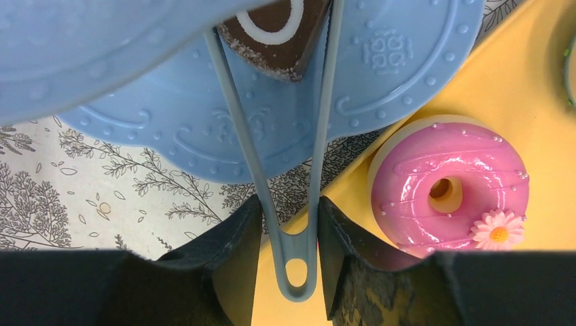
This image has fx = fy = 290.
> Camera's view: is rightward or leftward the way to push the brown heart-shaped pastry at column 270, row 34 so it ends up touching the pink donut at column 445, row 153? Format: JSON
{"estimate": "rightward"}
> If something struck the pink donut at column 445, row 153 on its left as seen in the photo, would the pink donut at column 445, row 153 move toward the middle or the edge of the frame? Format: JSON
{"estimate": "the edge"}
